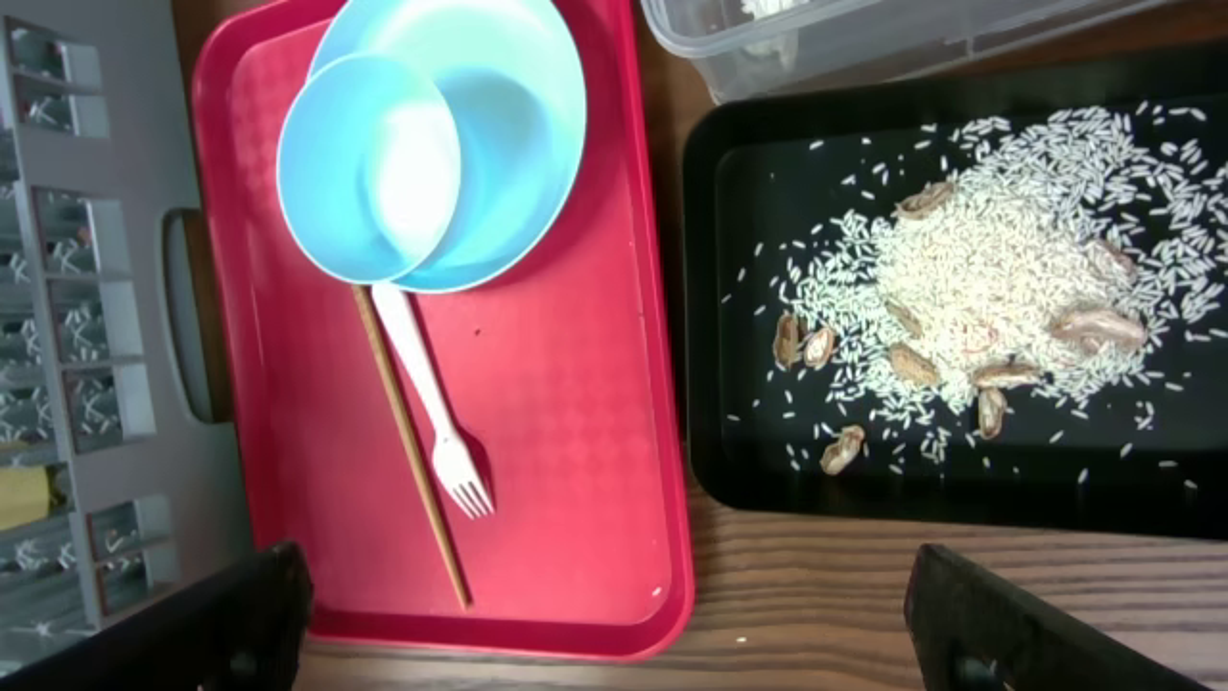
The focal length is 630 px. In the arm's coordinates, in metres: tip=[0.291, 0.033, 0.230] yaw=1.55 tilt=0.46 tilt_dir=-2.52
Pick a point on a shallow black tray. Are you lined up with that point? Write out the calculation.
Shallow black tray: pixel (760, 183)
Spot straight below the gripper: (741, 386)
Offset right in the picture ~ 0.008 m
Offset up in the picture ~ 0.103 m
Picture right, in the arm's axes = (cos(yaw), sin(yaw)) = (cos(1.55), sin(1.55)) = (0.021, 1.000)
Picture up, in the arm's axes = (-sin(yaw), cos(yaw)) = (-1.000, 0.021)
Move = offset right * picture right + offset up * picture up = 0.008 * (0.021, 1.000) + 0.103 * (-1.000, 0.021) = (-0.103, 0.010) m
New position = tip + move = (0.291, 0.033) + (-0.103, 0.010) = (0.188, 0.043) m
Length of the move = sqrt((-0.103)**2 + 0.010**2) = 0.103 m
Lined up (within 0.02 m)? 0.103 >= 0.02, so no
